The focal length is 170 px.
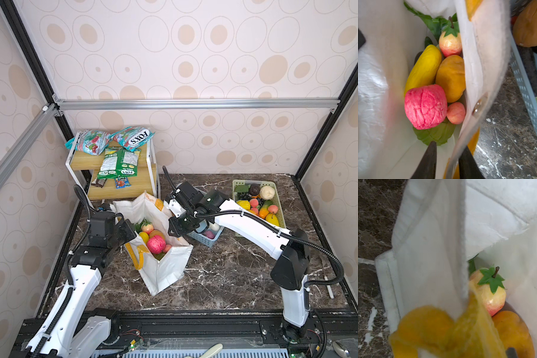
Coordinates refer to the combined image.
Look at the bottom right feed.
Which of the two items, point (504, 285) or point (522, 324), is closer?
point (522, 324)

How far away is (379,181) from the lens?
30.6 centimetres

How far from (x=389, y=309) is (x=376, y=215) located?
0.424 ft

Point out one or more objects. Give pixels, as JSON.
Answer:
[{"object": "yellow handle", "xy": [469, 332]}]

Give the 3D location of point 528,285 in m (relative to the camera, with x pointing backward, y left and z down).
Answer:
(-0.197, -0.098, 0.021)

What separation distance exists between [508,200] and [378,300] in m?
0.216

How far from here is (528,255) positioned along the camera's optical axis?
180 mm

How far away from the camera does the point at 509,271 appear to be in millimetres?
215

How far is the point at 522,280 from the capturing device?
0.201 meters

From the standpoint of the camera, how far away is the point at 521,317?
219mm

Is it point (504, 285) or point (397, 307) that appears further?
point (397, 307)

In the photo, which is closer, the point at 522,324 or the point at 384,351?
the point at 522,324

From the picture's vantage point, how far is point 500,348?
0.256 feet

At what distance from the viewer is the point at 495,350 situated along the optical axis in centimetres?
7.5

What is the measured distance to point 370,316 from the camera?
261mm

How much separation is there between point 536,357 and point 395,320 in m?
0.190

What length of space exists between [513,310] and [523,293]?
33 mm

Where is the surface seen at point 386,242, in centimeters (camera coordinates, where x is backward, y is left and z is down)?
(-28.7, 8.1, -3.5)
